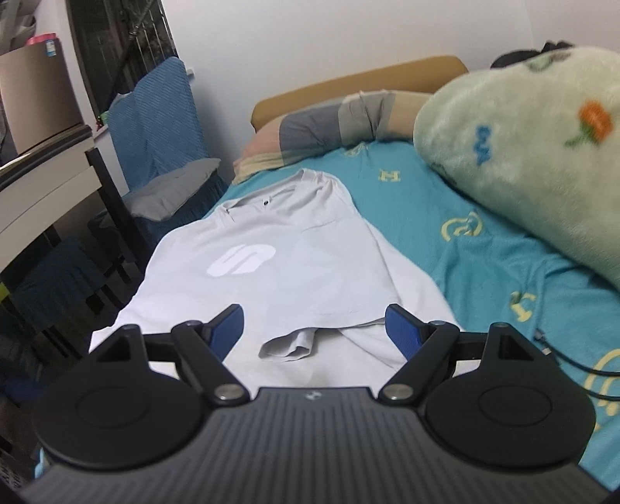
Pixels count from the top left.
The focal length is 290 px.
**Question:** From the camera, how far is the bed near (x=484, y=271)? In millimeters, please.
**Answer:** The camera is 267 millimeters from the bed near (x=484, y=271).

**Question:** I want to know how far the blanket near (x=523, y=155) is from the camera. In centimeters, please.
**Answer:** About 23.5 centimeters.

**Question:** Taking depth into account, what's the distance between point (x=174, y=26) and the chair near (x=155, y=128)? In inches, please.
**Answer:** Around 20.9 inches, point to point.

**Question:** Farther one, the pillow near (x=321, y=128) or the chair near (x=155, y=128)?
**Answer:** It's the chair.

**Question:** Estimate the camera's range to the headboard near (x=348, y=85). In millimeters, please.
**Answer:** Depth: 915 millimeters.

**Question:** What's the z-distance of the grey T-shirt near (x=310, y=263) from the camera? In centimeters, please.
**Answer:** Roughly 30.9 centimeters from the viewpoint.

